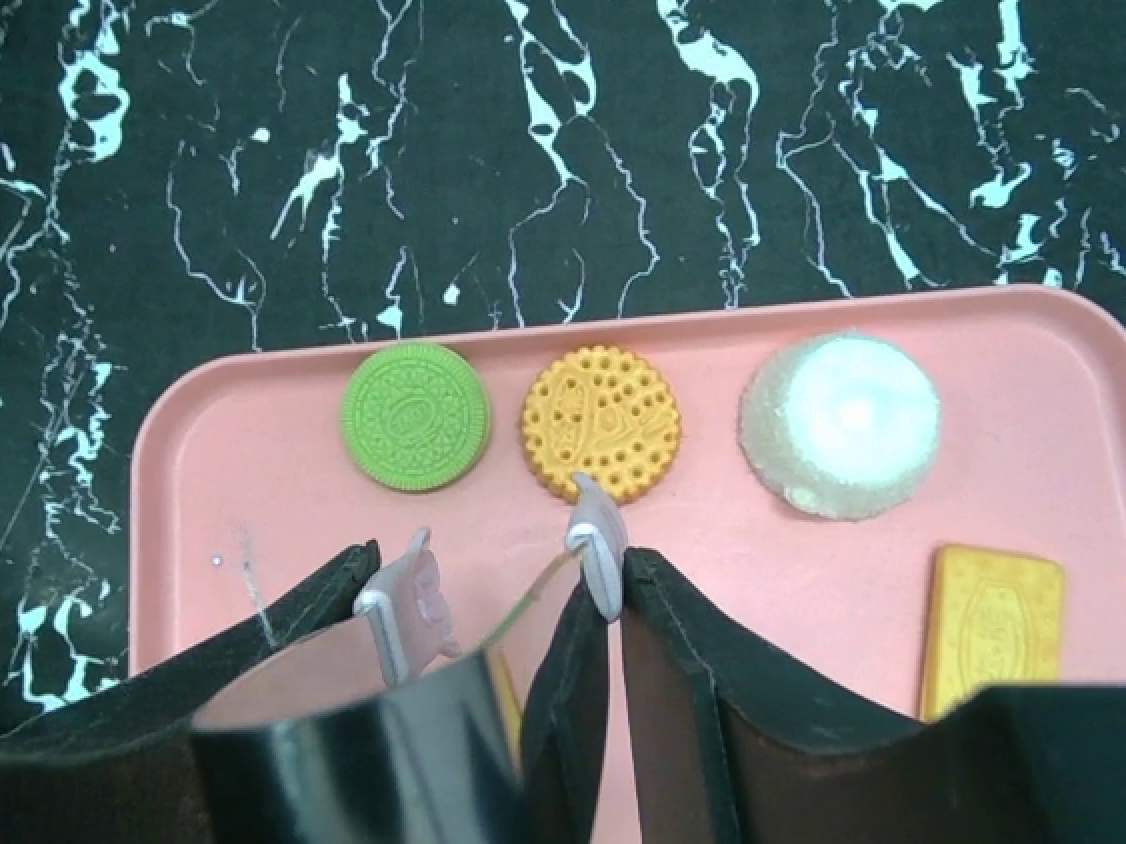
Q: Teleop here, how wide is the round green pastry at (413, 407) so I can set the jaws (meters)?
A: 0.044 m
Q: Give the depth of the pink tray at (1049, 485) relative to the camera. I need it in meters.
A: 0.259 m
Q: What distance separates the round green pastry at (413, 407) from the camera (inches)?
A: 10.2 in
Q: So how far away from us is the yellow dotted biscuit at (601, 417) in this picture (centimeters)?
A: 25.9 cm
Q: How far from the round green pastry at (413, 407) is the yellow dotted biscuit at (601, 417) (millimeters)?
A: 56 mm
